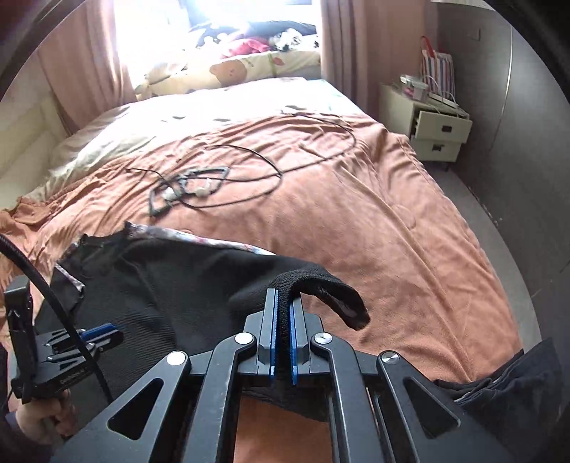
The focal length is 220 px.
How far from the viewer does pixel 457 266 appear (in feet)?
0.843

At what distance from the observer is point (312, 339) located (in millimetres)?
80

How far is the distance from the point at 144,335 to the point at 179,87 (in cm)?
140.2

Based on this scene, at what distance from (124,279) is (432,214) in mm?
466

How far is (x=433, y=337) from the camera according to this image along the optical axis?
213 millimetres

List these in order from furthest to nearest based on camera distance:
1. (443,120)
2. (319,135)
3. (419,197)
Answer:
(443,120) > (319,135) > (419,197)

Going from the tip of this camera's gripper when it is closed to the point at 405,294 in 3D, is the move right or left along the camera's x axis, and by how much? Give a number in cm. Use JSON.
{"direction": "right", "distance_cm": 15.2}

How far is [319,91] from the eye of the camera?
2.619ft

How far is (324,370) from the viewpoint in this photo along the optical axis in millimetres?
69

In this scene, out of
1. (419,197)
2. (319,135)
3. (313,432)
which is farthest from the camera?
(319,135)

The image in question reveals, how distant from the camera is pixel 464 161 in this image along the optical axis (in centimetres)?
93.2

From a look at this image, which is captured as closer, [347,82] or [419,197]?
[419,197]

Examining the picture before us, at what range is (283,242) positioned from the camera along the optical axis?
11.85 inches

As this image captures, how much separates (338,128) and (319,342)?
563 millimetres

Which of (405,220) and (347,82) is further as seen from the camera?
(347,82)

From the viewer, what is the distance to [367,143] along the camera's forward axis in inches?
17.59

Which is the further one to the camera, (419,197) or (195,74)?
(195,74)

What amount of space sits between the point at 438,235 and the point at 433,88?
99.0 cm

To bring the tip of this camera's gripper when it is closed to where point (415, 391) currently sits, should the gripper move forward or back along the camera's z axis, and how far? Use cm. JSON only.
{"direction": "back", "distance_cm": 7.5}

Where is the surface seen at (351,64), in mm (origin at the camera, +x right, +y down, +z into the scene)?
(359, -953, 879)

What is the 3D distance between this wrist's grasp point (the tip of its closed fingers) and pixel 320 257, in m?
0.165

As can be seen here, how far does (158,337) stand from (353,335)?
201mm

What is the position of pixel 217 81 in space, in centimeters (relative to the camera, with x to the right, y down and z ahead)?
(-38.2, -95.3, 103.2)

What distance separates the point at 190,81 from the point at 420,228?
1401 millimetres

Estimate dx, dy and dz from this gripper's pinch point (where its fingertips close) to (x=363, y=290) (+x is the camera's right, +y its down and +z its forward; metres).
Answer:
(0.096, 0.018, 0.130)

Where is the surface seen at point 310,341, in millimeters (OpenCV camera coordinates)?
(10, 36, 80)

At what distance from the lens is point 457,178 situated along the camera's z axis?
0.990 m
